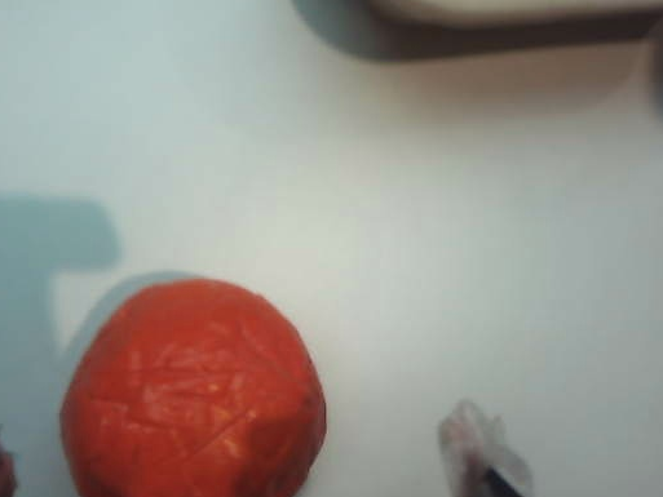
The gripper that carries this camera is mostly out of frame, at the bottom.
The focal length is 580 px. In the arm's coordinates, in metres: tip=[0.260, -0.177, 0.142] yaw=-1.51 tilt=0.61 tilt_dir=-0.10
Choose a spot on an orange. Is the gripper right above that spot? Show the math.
Orange: at (195, 412)
Going straight down, the gripper lands at: (226, 418)
Error right in the image ≈ -0.007 m
Error up in the image ≈ 0.001 m
Image right, in the arm's axes = (cos(yaw), sin(yaw)) = (cos(-1.51), sin(-1.51)) = (0.061, -0.998)
Image up, in the arm's axes = (-sin(yaw), cos(yaw)) = (0.998, 0.061)
Move = error right × image right + error up × image up = -0.007 × (0.061, -0.998) + 0.001 × (0.998, 0.061) = (0.001, 0.007) m
New position = tip + move = (0.260, -0.177) + (0.001, 0.007) = (0.261, -0.170) m
Distance to move = √(0.001² + 0.007²) = 0.007 m
Lined up (within 0.02 m)? 0.007 < 0.02, so yes
